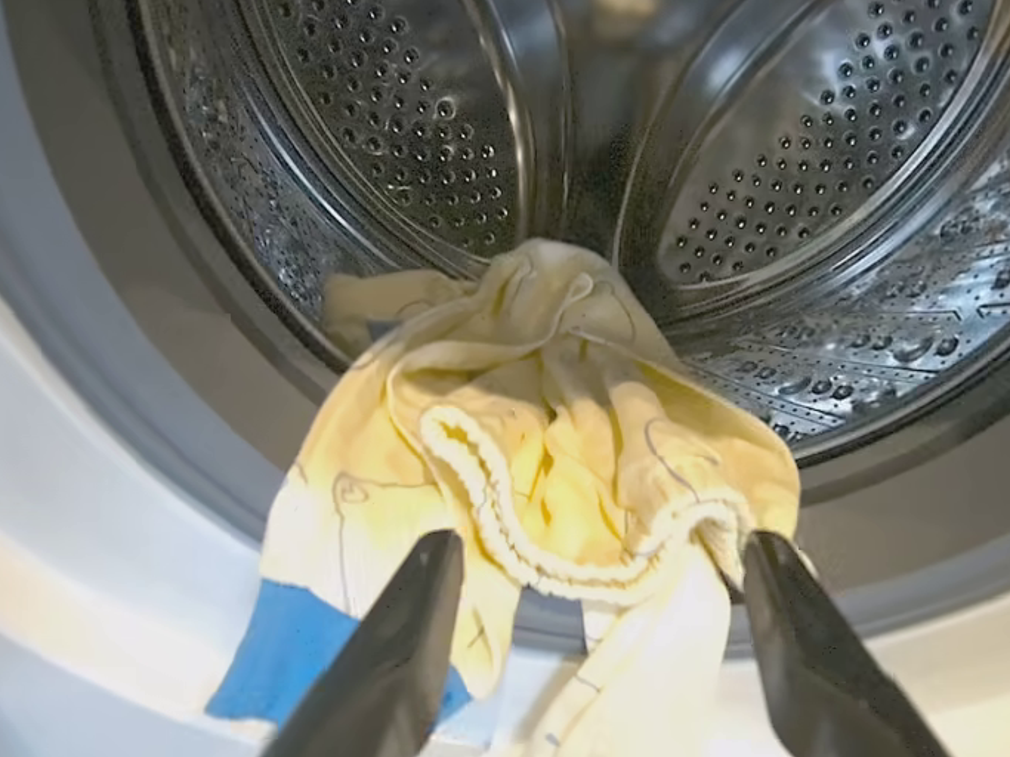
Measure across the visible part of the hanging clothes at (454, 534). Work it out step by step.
Physical size ≈ 14.1 cm
Edges: (285, 479), (728, 623)
Size in the image = √((728 - 285)² + (623 - 479)²) = 466 px
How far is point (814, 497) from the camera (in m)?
0.280
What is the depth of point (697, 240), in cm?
53.8
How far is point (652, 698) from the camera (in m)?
0.232
